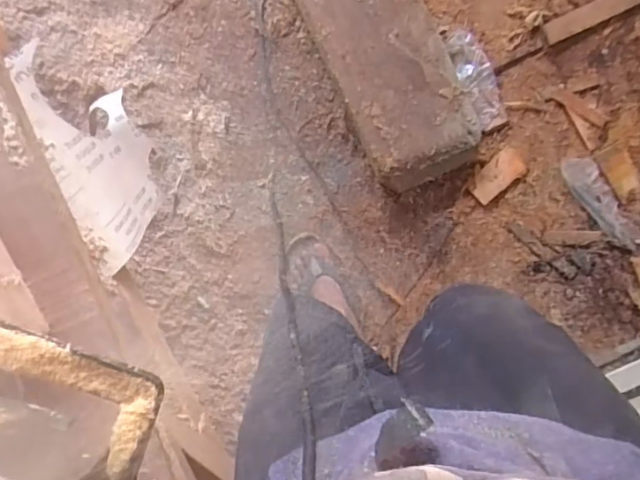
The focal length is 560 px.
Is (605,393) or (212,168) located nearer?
(605,393)

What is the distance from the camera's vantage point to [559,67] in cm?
122.6

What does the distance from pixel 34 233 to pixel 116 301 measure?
398 millimetres

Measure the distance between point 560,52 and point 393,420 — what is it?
3.602ft

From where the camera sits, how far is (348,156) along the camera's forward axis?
1.219 metres

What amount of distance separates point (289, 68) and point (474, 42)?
15.88 inches

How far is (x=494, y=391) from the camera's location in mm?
495

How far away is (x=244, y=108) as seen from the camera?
1202 mm

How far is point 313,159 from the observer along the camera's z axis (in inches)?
47.89

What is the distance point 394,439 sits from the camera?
37.7 centimetres

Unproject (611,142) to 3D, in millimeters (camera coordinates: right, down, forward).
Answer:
(637, -214, 1239)

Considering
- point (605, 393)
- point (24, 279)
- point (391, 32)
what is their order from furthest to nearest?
point (391, 32), point (605, 393), point (24, 279)

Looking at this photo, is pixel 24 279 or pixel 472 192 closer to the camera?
pixel 24 279

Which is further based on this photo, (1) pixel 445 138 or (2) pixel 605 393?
(1) pixel 445 138

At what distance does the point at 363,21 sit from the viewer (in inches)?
44.23

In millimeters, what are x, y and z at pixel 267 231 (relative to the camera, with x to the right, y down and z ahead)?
(-114, -18, 1222)

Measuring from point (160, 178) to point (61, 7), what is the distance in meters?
0.412

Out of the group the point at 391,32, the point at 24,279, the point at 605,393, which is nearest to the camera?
the point at 24,279

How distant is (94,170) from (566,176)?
37.78 inches

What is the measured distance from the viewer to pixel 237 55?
1.198 metres

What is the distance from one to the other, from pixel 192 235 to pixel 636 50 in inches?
40.88

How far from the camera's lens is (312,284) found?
117.6 centimetres

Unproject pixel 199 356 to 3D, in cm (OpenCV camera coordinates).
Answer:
(-26.0, 25.1, 120.3)
